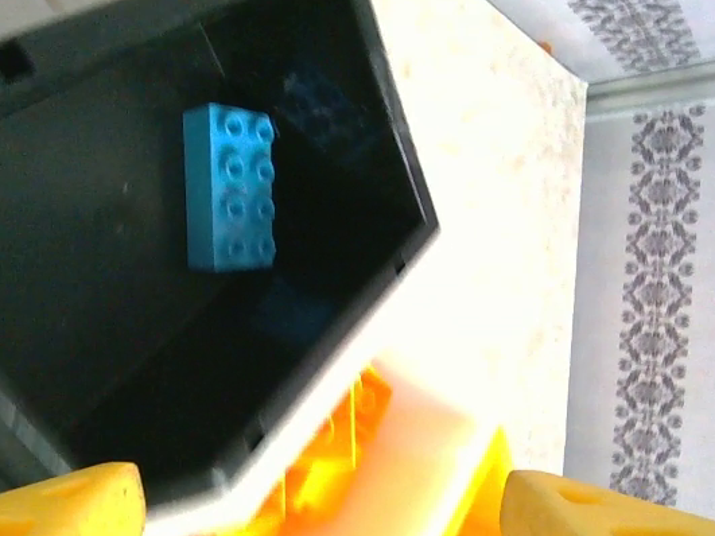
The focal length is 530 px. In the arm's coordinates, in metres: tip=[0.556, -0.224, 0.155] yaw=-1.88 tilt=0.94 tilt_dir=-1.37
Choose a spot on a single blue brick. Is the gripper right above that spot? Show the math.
Single blue brick: at (229, 187)
Spot straight below the gripper: (23, 385)
Offset right in the image ~ 0.071 m
Offset up in the image ~ 0.073 m
Image right, in the arm's axes = (cos(yaw), sin(yaw)) = (cos(-1.88), sin(-1.88)) = (-0.304, -0.953)
Image up, in the arm's axes = (-sin(yaw), cos(yaw)) = (0.953, -0.304)
Move = offset right * image right + offset up * image up = 0.071 * (-0.304, -0.953) + 0.073 * (0.953, -0.304) = (0.048, -0.090) m
New position = tip + move = (0.556, -0.224) + (0.048, -0.090) = (0.604, -0.314) m
Length of the move = sqrt(0.048**2 + (-0.090)**2) = 0.102 m
Lined up (within 0.02 m)? 0.102 >= 0.02, so no
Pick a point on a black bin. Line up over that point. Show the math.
Black bin: at (59, 282)
Spot straight below the gripper: (23, 385)
Offset right in the image ~ 0.012 m
Offset up in the image ~ 0.035 m
Image right, in the arm's axes = (cos(yaw), sin(yaw)) = (cos(-1.88), sin(-1.88)) = (-0.304, -0.953)
Image up, in the arm's axes = (-sin(yaw), cos(yaw)) = (0.953, -0.304)
Move = offset right * image right + offset up * image up = 0.012 * (-0.304, -0.953) + 0.035 * (0.953, -0.304) = (0.030, -0.022) m
New position = tip + move = (0.556, -0.224) + (0.030, -0.022) = (0.586, -0.246) m
Length of the move = sqrt(0.030**2 + (-0.022)**2) = 0.037 m
Already lined up (within 0.02 m)? 0.037 >= 0.02, so no
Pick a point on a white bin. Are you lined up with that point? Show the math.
White bin: at (436, 443)
Spot straight below the gripper: (23, 385)
Offset right in the image ~ 0.182 m
Offset up in the image ~ -0.052 m
Image right, in the arm's axes = (cos(yaw), sin(yaw)) = (cos(-1.88), sin(-1.88)) = (-0.304, -0.953)
Image up, in the arm's axes = (-sin(yaw), cos(yaw)) = (0.953, -0.304)
Move = offset right * image right + offset up * image up = 0.182 * (-0.304, -0.953) + (-0.052) * (0.953, -0.304) = (-0.105, -0.158) m
New position = tip + move = (0.556, -0.224) + (-0.105, -0.158) = (0.451, -0.382) m
Length of the move = sqrt((-0.105)**2 + (-0.158)**2) = 0.190 m
Lined up (within 0.02 m)? 0.190 >= 0.02, so no
